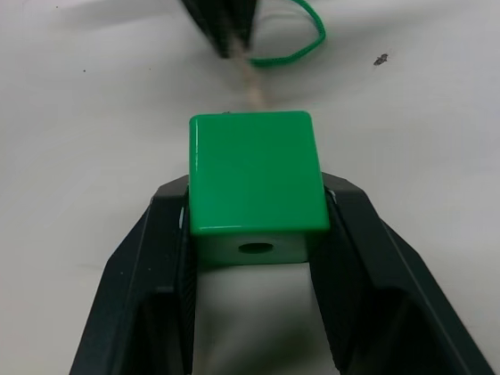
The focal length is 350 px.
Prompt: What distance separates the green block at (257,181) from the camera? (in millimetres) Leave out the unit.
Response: 68

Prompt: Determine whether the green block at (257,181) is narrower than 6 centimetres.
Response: yes

